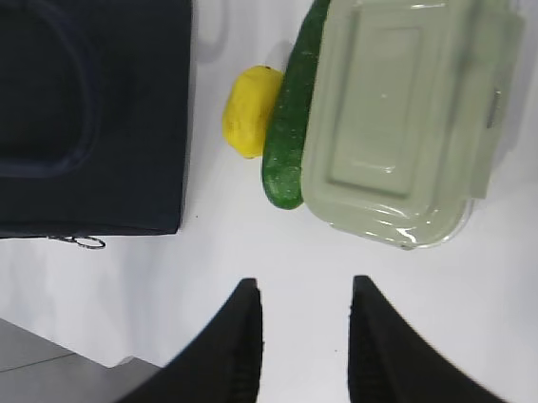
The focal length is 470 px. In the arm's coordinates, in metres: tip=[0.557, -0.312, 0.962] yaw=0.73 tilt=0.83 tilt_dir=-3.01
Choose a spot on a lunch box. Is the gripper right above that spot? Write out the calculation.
Lunch box: pixel (404, 114)
Going straight down, the gripper lands at: (513, 256)
Gap right in the picture ≈ -0.032 m
Gap up in the picture ≈ 0.073 m
Picture right, in the arm's axes = (cos(yaw), sin(yaw)) = (cos(0.73), sin(0.73)) = (0.745, 0.667)
Picture up, in the arm's axes = (-sin(yaw), cos(yaw)) = (-0.667, 0.745)
Move = gap right * picture right + gap up * picture up = -0.032 * (0.745, 0.667) + 0.073 * (-0.667, 0.745) = (-0.073, 0.033) m
Goal = tip + move = (0.557, -0.312) + (-0.073, 0.033) = (0.484, -0.279) m
Distance to move = sqrt((-0.073)^2 + 0.033^2) = 0.080 m
Lined up (within 0.02 m)? 0.080 >= 0.02, so no
